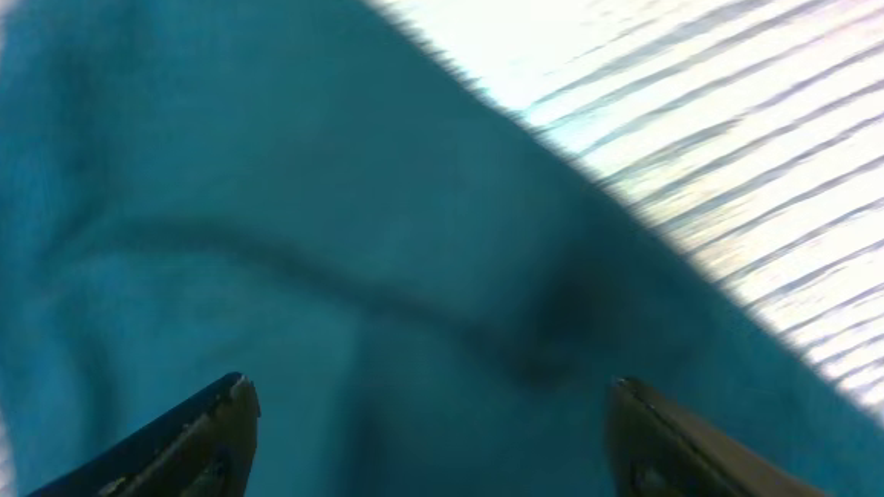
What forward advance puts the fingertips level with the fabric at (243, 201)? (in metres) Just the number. 0.084
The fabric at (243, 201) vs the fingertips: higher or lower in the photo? higher
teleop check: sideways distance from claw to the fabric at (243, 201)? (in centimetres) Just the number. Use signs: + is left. 6.4
